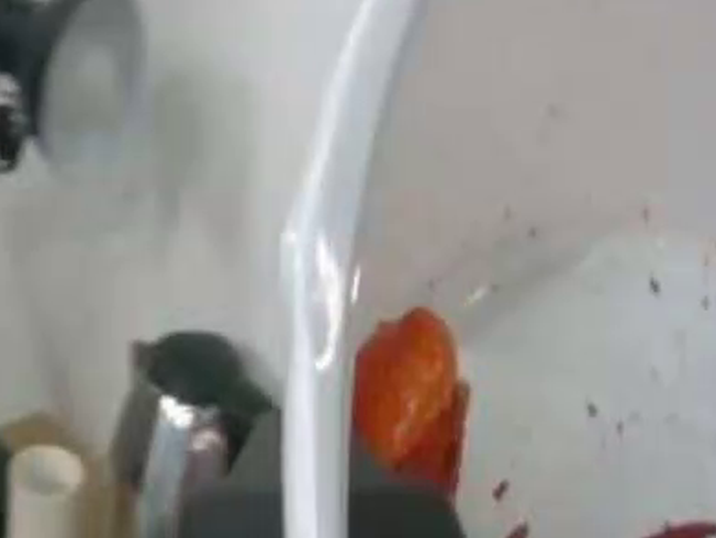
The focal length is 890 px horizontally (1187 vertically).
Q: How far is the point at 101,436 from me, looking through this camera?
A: 1.027 m, roughly.
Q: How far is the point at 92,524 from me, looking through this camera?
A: 0.897 m, roughly.
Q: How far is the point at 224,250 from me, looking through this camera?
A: 0.848 m, roughly.
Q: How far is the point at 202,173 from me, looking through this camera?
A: 0.856 m, roughly.
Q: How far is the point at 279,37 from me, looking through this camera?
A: 0.766 m, roughly.
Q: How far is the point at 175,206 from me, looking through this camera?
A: 0.888 m, roughly.
